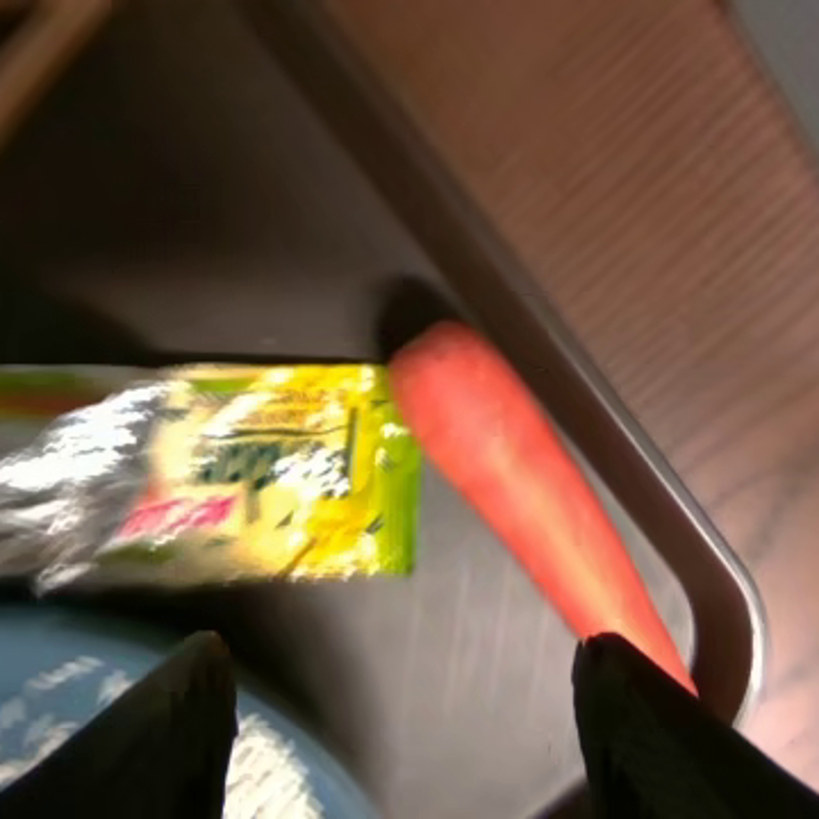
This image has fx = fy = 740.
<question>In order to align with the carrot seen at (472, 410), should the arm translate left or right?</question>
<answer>Right</answer>
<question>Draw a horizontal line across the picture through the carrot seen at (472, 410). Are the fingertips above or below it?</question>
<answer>Below</answer>
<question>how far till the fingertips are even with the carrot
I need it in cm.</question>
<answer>8 cm</answer>
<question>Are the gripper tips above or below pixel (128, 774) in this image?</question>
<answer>Above</answer>
